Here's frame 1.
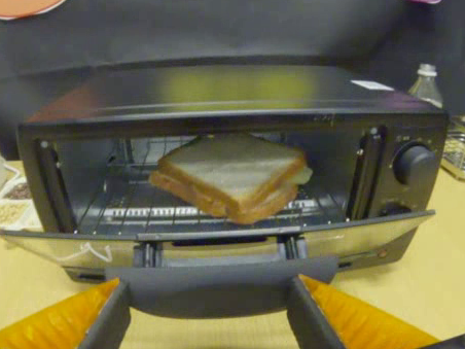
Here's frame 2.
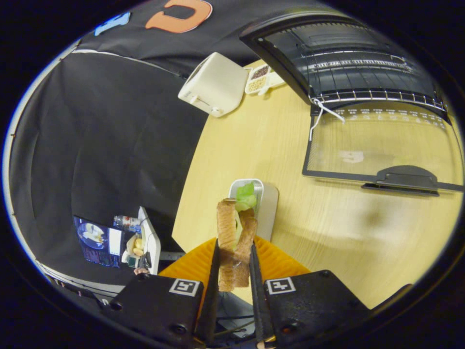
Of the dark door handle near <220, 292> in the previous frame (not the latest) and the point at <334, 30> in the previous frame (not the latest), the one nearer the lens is the dark door handle near <220, 292> in the previous frame (not the latest).
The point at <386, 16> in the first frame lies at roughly 63 cm from the camera.
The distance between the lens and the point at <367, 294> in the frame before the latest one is 27 cm.
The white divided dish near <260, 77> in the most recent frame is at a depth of 35 cm.
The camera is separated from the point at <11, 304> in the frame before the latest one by 24 cm.
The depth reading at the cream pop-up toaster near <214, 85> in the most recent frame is 32 cm.
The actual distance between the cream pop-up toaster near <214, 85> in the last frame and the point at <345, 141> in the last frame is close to 32 cm.
